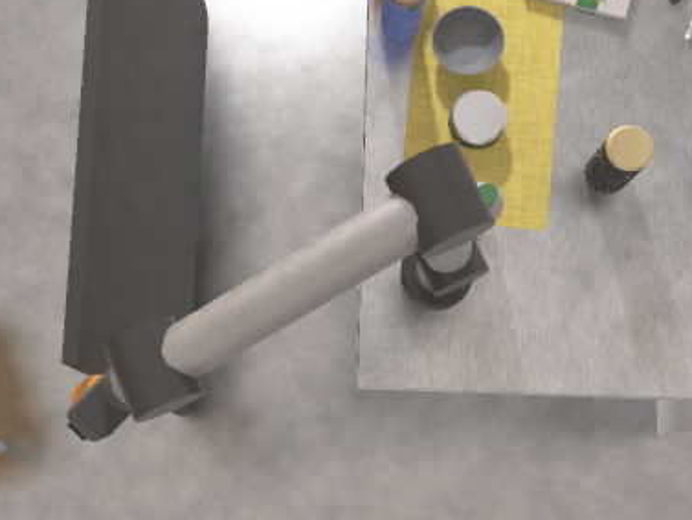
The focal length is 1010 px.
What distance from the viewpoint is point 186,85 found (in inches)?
82.51

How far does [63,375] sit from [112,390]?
1.214m

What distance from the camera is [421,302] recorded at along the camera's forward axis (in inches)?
58.57

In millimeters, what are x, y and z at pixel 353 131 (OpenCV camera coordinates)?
(16, -299, 2398)

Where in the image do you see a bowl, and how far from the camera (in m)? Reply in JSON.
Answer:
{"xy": [467, 39], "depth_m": 1.606}

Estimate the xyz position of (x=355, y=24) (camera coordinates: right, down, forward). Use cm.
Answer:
(2.0, -55.7, 245.5)

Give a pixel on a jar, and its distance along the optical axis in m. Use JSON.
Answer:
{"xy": [402, 4], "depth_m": 1.485}

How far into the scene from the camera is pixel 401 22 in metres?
1.537

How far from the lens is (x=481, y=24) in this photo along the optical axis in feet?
5.254

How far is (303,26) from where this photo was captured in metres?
2.450

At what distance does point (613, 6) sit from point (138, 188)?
785mm

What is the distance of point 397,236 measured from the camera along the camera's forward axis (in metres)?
1.012

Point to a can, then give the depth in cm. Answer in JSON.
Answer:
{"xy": [619, 158], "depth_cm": 144.8}

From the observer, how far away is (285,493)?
2.216 metres

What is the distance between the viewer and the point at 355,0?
97.14 inches
